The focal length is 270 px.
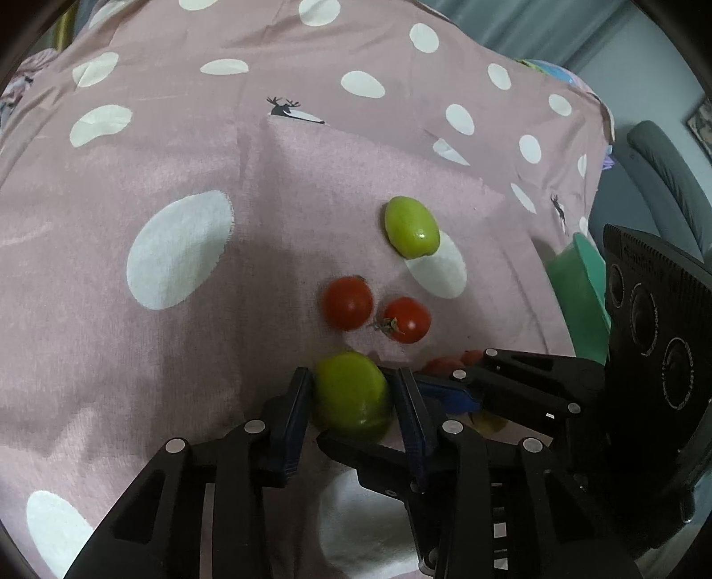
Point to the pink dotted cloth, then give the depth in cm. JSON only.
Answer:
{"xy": [177, 156], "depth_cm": 14.1}

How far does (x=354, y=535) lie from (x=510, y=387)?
10.1cm

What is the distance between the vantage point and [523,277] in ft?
0.76

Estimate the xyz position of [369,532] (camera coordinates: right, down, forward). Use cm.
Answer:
(0.8, 10.6, 9.5)

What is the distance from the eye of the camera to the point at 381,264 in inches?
7.29

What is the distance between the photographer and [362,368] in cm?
11.6

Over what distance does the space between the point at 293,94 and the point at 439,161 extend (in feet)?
0.62

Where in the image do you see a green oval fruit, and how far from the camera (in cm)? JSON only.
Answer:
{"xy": [349, 392], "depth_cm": 10.8}

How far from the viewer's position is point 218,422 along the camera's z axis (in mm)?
86

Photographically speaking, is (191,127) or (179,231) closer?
(179,231)

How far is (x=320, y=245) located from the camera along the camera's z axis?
16.9 centimetres

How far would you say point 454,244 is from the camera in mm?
230

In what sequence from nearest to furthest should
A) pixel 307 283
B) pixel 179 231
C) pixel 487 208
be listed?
1. pixel 179 231
2. pixel 307 283
3. pixel 487 208

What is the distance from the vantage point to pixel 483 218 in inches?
10.16

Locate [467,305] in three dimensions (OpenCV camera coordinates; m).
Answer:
(0.091, 0.001, 0.205)

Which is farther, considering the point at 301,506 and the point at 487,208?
the point at 487,208

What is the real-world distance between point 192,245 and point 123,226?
0.199ft

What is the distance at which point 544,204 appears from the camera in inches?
17.79

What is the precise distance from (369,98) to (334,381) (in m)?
0.38

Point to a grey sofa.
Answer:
(658, 169)
